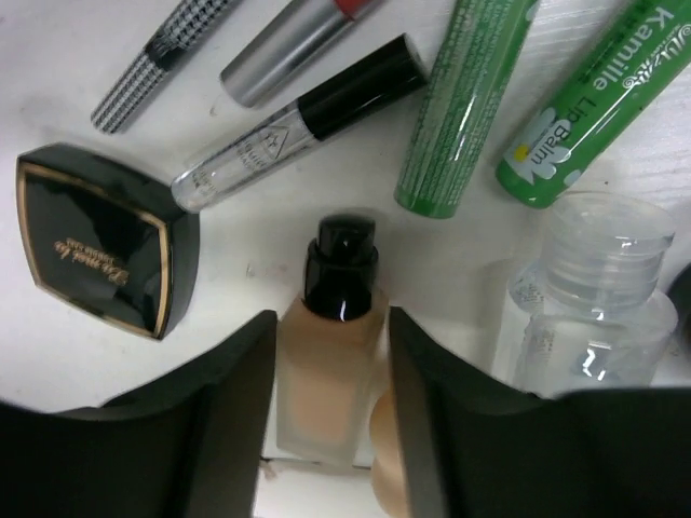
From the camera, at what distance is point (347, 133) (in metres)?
0.13

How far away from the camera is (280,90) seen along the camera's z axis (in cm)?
12.8

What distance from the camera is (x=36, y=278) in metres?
0.18

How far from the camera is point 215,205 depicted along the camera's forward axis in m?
0.16

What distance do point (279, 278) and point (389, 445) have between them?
0.07 m

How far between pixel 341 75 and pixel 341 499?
21.1 centimetres

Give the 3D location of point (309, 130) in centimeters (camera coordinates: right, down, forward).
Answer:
(-1.1, -3.8, 12.2)

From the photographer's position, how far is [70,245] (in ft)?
0.53

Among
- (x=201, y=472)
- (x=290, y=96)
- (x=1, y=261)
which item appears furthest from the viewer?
(x=1, y=261)

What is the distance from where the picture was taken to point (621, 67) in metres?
0.09

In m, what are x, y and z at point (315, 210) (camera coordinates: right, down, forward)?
(-0.011, -0.018, 0.147)

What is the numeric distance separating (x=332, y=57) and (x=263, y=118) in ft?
0.10

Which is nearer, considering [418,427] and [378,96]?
[418,427]

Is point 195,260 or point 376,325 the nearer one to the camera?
point 376,325

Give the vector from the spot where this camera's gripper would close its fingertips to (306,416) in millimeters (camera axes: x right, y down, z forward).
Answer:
(-10, 38, 9)

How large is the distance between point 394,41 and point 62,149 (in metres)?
0.13

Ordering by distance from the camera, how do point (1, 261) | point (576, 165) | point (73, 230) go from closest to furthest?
point (576, 165)
point (73, 230)
point (1, 261)

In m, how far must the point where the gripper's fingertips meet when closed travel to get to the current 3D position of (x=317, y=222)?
0.03

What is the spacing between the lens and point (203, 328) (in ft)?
0.64

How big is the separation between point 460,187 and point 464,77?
0.093ft

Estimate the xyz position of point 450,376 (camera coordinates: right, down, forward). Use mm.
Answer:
(21, 23, 86)

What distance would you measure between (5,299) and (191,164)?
0.513ft

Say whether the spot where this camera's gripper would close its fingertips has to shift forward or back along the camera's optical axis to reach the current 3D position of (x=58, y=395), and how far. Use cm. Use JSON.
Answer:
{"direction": "forward", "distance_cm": 11.2}

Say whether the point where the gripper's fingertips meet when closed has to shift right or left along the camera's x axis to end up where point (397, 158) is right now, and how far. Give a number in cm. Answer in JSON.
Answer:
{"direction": "right", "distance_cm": 2.0}

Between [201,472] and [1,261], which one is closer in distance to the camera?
[201,472]

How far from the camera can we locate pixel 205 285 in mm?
179

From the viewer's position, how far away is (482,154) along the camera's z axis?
123 mm
